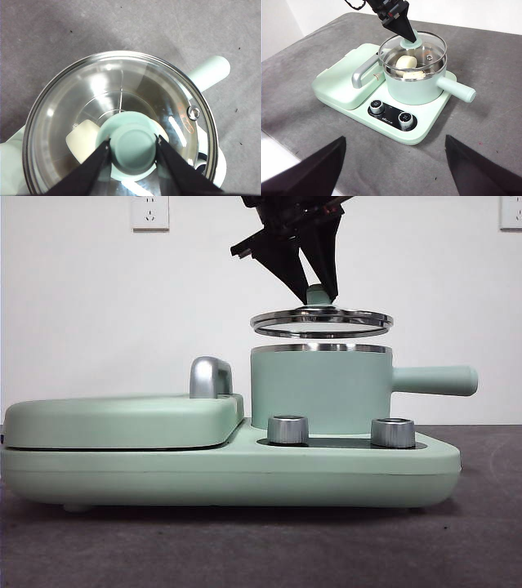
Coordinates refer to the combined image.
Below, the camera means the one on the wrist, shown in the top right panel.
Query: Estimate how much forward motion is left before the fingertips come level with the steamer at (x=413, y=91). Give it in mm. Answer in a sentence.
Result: In the gripper's forward direction, the gap from the tips to the steamer at (x=413, y=91) measures 295 mm.
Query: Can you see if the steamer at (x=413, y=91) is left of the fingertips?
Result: No
